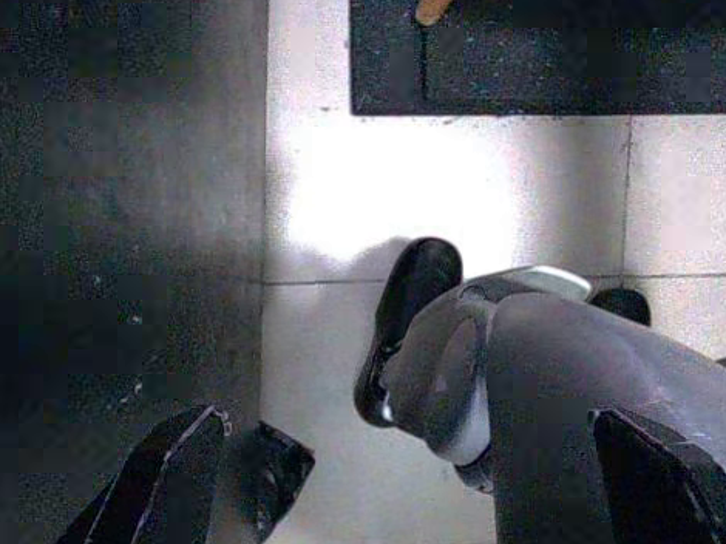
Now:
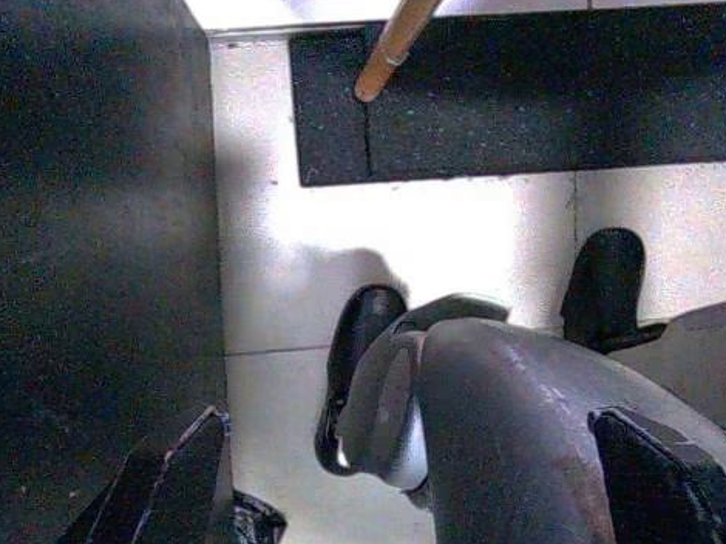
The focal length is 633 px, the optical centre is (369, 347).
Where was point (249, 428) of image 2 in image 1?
[282, 362]
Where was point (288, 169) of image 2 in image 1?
[339, 95]
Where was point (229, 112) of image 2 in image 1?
[284, 32]
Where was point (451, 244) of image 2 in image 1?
[501, 184]
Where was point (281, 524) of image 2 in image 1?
[309, 461]
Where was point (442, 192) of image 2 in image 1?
[495, 129]
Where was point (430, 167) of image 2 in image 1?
[486, 99]
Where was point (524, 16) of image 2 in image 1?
out of view
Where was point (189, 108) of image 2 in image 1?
[250, 13]
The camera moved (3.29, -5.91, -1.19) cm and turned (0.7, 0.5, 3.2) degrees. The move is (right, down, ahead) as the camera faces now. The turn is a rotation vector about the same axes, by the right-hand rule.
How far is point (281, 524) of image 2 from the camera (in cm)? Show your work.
Match in image 1: (309, 461)
Lens distortion: small
Without the rotation = (309, 461) rotated by (-0.7, -0.5, -3.2) degrees = (310, 472)
Shift in y = 472 - 524 = -52 px
Pixels from centre = 472 - 347 = 125 px
Depth = (focal length * move down - pixels from centre * move ahead) / shift = (633 * (-5.91) - 125 * (-1.19)) / (-52) = (-3741.03 - (-148.75)) / (-52) = -3592.28 / (-52) = 69.1 cm
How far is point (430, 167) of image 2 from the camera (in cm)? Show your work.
Match in image 1: (486, 99)
Lens distortion: small
Without the rotation = (486, 99) rotated by (-0.7, -0.5, -3.2) degrees = (466, 102)
Shift in y = 102 - 167 = -65 px
Pixels from centre = 102 - 347 = -245 px
Depth = (focal length * move down - pixels from centre * move ahead) / shift = (633 * (-5.91) - (-245) * (-1.19)) / (-65) = (-3741.03 - 291.55) / (-65) = -4032.58 / (-65) = 62.0 cm
